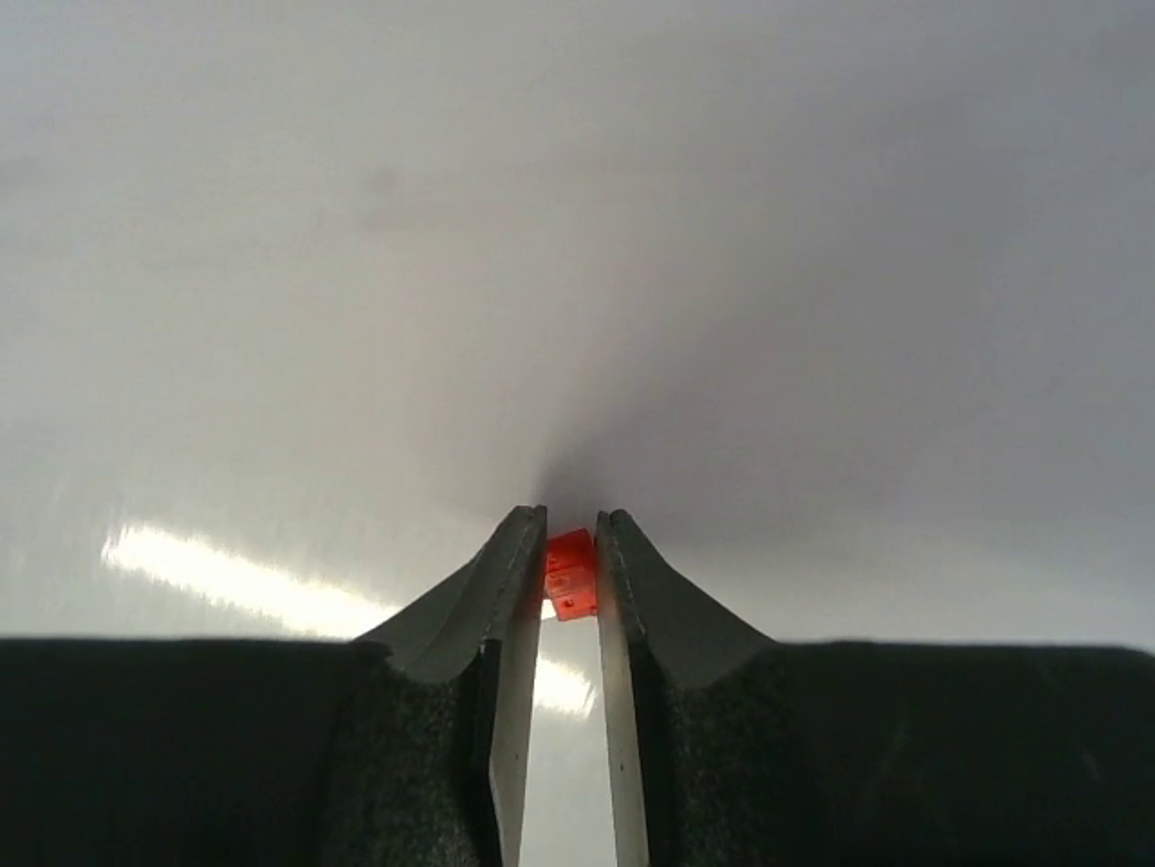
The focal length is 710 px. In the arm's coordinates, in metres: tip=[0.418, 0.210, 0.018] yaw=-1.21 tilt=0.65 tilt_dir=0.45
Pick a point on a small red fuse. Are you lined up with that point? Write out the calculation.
Small red fuse: at (571, 560)
Where the gripper would land if lowered straight down: (557, 518)
Error right in the picture ≈ 0.003 m
Error up in the picture ≈ -0.009 m
Picture right, in the arm's axes = (cos(yaw), sin(yaw)) = (cos(-1.21), sin(-1.21)) = (0.353, -0.936)
Picture up, in the arm's axes = (-sin(yaw), cos(yaw)) = (0.936, 0.353)
Move = error right * picture right + error up * picture up = 0.003 * (0.353, -0.936) + (-0.009) * (0.936, 0.353) = (-0.007, -0.006) m
Target = tip + move = (0.418, 0.210) + (-0.007, -0.006) = (0.411, 0.204) m
Length of the move = sqrt((-0.007)^2 + (-0.006)^2) = 0.009 m
Lined up (within 0.02 m)? 0.009 < 0.02, so yes
